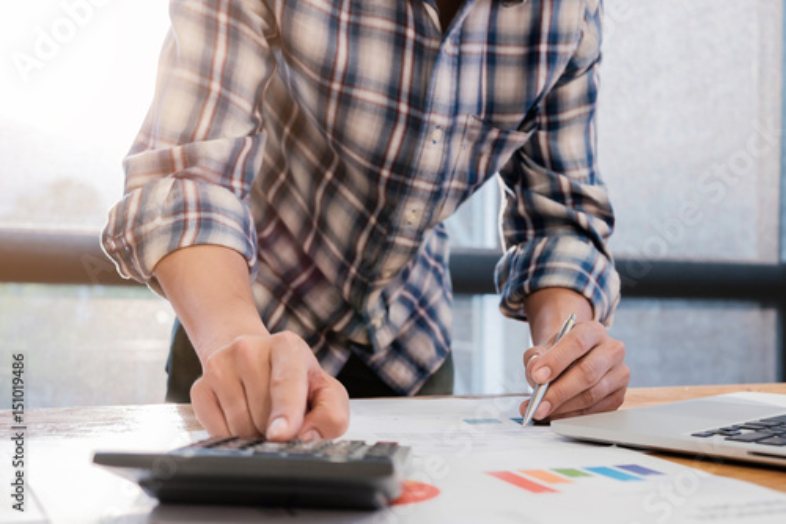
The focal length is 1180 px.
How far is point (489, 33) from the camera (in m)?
1.35
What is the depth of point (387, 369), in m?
1.48
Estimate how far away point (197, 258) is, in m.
1.10
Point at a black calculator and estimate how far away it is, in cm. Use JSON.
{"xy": [269, 472], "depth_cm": 74.0}
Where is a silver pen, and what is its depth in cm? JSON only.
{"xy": [544, 386], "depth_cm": 109.7}
